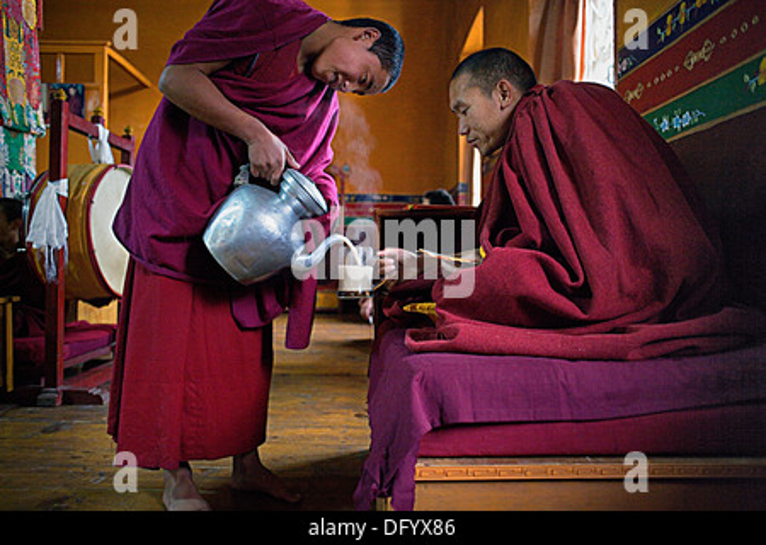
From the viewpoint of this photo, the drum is 11.8 ft away.
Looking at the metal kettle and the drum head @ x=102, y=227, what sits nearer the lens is the metal kettle.
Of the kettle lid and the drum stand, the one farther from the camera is the drum stand.
